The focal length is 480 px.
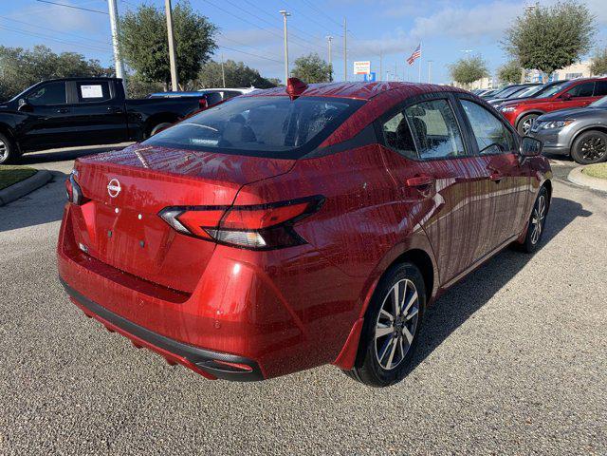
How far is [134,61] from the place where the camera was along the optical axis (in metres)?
25.6

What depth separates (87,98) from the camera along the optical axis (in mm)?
12008

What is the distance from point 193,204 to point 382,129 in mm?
1144

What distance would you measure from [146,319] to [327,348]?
0.82 m

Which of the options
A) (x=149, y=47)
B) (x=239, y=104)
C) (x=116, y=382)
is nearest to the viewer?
(x=116, y=382)

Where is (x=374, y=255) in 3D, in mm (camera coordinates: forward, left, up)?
(2240, -332, -127)

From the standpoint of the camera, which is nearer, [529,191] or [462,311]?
[462,311]

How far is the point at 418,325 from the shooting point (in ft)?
9.27

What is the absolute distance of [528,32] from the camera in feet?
95.7

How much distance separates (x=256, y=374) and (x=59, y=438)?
1050 millimetres

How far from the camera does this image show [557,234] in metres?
5.59

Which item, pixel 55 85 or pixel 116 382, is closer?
pixel 116 382

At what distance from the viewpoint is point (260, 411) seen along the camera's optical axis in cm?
245

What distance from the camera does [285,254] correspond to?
190cm

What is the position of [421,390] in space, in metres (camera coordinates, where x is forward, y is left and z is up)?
(2.63, -0.65, -0.90)

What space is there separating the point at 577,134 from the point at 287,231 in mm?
10762

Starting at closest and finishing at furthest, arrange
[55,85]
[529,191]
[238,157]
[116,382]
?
[238,157], [116,382], [529,191], [55,85]

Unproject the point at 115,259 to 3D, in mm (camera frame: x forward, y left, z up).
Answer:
(2322, 918, -155)

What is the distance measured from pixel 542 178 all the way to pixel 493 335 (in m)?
2.18

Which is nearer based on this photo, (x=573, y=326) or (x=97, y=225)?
(x=97, y=225)

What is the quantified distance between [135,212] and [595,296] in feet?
11.8

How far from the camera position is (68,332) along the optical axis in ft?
10.6

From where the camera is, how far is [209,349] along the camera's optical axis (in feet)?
6.43
